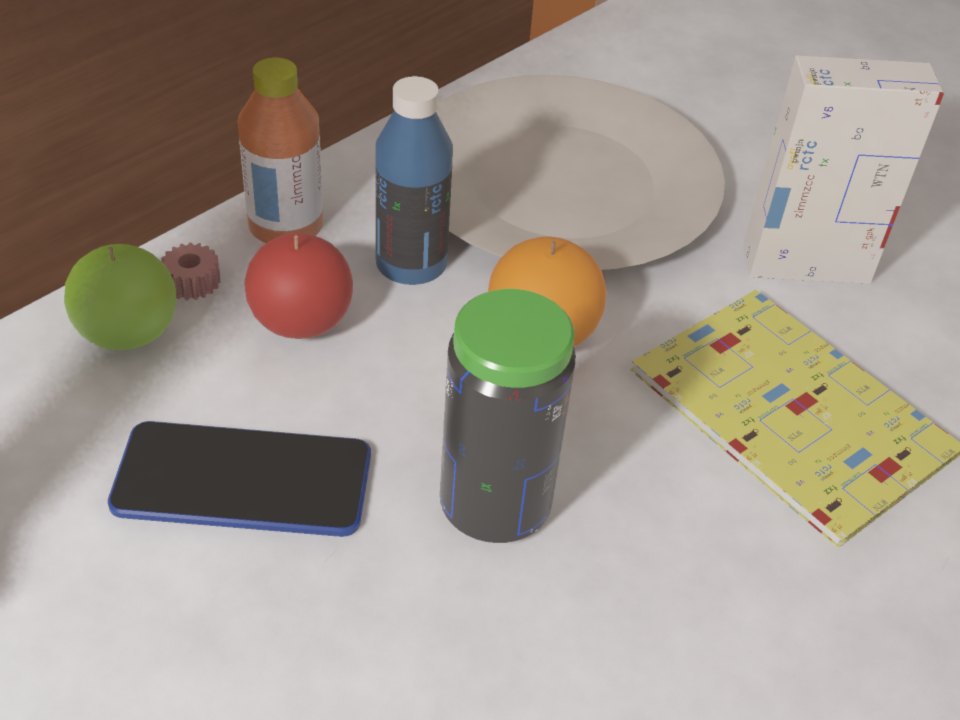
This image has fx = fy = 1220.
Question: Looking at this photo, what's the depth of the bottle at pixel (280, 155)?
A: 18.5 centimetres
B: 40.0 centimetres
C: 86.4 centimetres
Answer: C: 86.4 centimetres

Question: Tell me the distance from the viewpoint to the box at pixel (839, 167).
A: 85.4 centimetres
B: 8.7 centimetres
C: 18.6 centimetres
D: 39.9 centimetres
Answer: A: 85.4 centimetres

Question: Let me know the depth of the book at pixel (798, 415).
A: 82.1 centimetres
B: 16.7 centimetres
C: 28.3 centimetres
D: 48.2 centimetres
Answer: A: 82.1 centimetres

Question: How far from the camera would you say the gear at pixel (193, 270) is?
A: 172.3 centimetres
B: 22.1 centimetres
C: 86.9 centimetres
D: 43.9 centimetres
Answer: C: 86.9 centimetres

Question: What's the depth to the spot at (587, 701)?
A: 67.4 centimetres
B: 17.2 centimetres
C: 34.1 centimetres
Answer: A: 67.4 centimetres

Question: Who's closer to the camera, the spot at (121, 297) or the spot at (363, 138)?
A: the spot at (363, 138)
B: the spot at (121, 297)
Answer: B: the spot at (121, 297)

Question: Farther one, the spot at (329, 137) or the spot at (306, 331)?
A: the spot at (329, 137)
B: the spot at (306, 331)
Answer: A: the spot at (329, 137)

